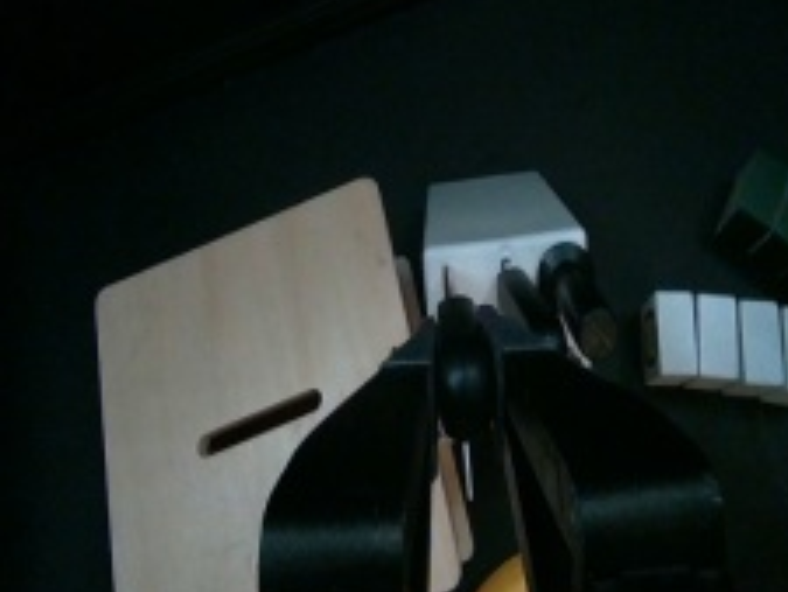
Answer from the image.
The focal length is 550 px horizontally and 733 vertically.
the white box @ (667, 320) - width:
1.2 inches
